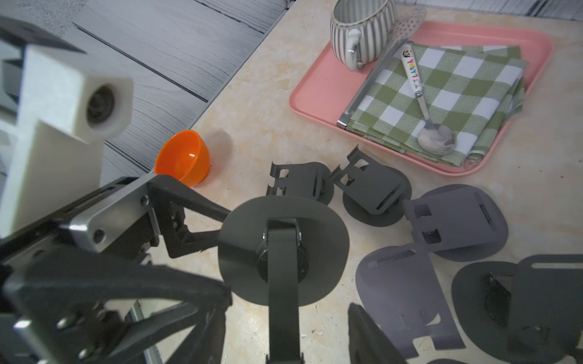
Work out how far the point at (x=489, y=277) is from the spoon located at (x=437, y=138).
15 centimeters

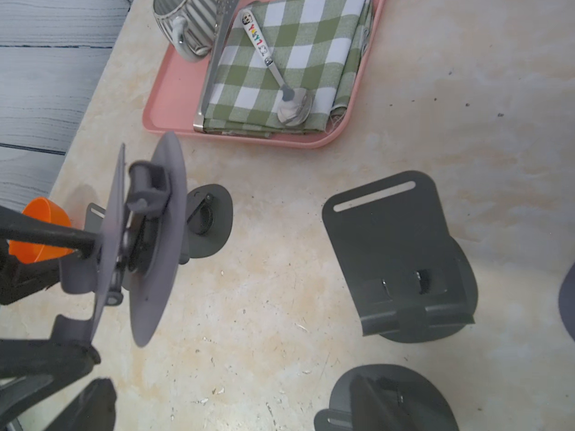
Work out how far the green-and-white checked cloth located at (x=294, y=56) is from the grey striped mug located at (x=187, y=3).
14 centimeters

